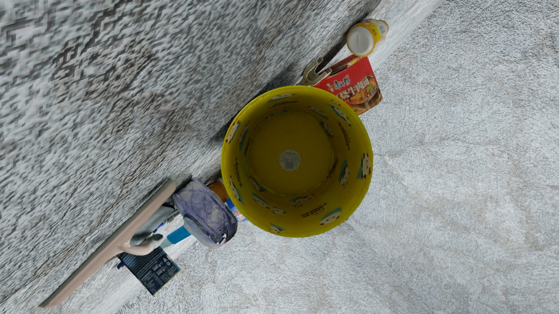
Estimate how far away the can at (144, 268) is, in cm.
82.0
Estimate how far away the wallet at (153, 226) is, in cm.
72.3
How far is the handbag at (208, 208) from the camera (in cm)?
78.5
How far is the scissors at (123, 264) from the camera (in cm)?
92.8
